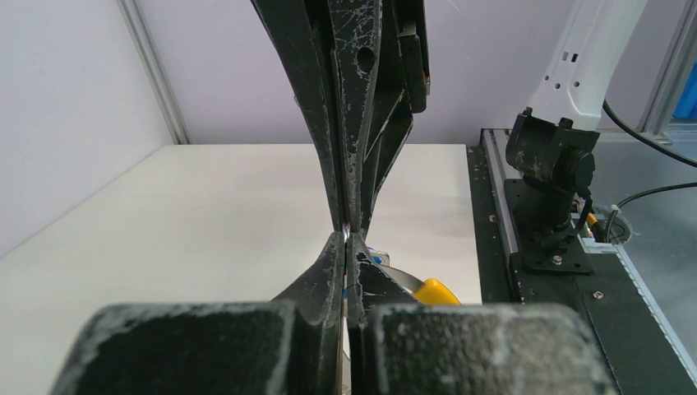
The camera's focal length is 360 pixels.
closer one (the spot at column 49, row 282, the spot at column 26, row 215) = the spot at column 49, row 282
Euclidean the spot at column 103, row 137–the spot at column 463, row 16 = 72 centimeters
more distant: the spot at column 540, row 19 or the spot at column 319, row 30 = the spot at column 540, row 19
